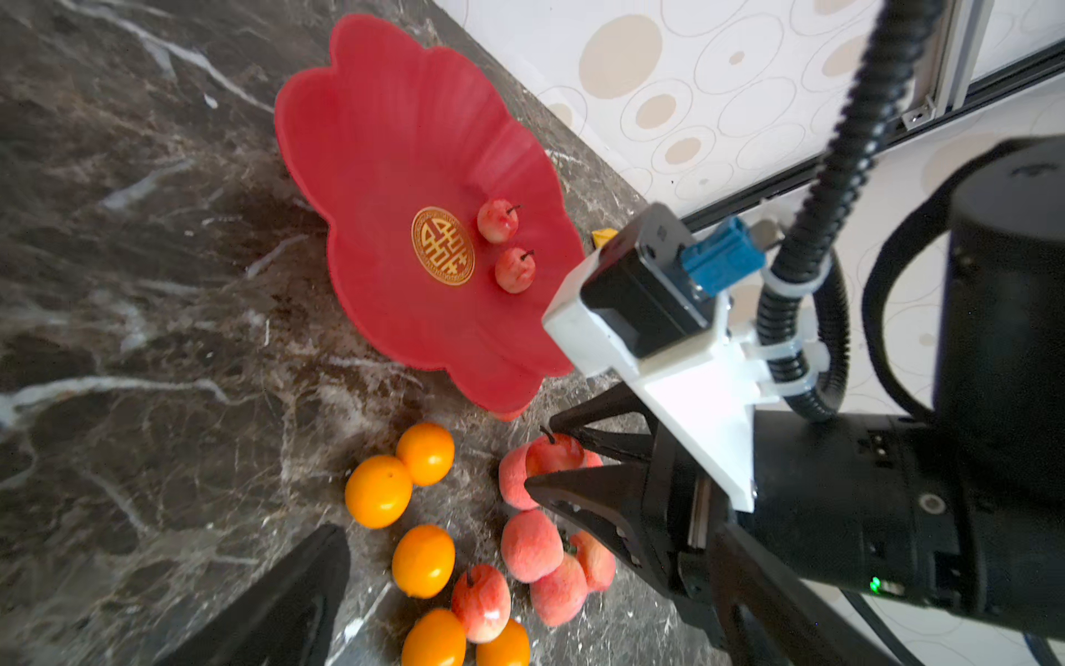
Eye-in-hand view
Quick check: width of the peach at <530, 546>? 3.9 cm
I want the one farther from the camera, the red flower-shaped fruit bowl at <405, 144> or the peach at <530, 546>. The red flower-shaped fruit bowl
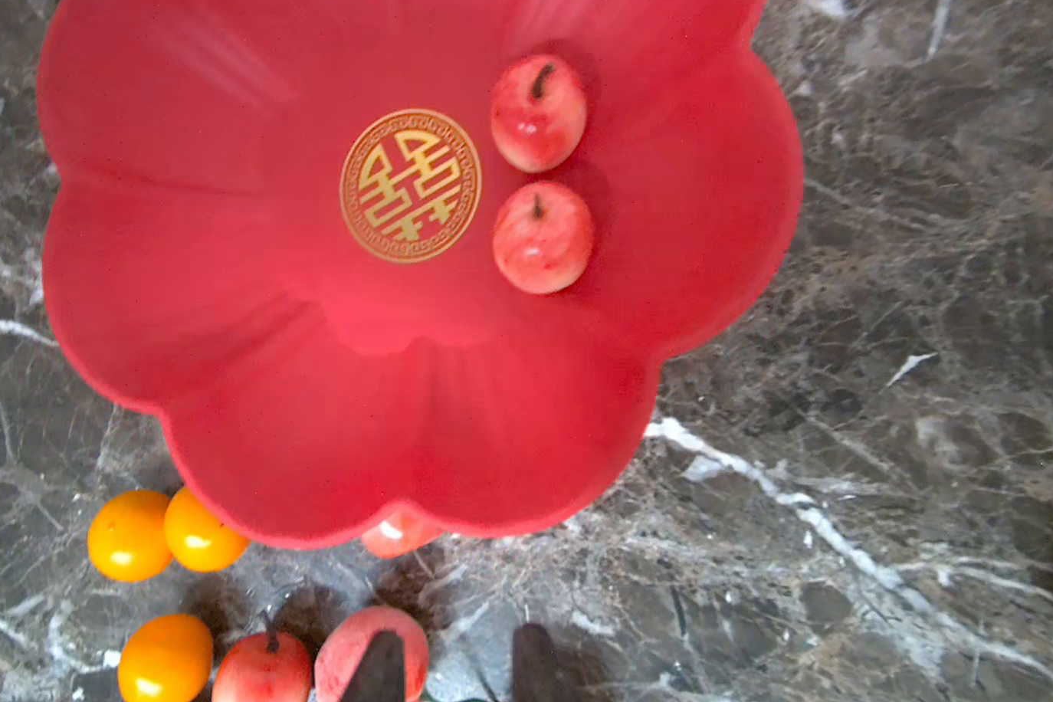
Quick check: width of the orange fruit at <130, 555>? 2.9 cm
